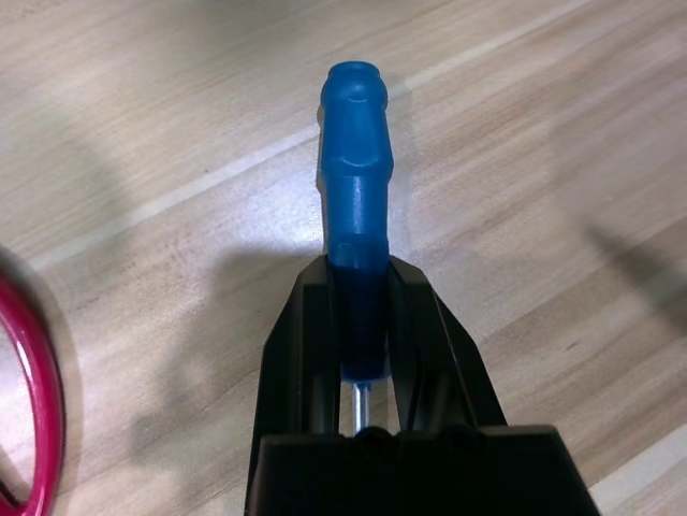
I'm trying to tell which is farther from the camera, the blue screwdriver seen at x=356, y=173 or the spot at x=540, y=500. The blue screwdriver seen at x=356, y=173.
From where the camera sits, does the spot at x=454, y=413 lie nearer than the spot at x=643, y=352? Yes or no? Yes.
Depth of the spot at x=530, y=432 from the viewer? Approximately 6.5 centimeters.
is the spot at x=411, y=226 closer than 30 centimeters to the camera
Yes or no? Yes.
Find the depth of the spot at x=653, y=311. Approximately 15.3 centimeters.
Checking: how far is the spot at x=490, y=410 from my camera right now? Approximately 7.8 centimeters.
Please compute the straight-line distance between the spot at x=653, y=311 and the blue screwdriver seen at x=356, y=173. Approximately 12.0 centimeters.
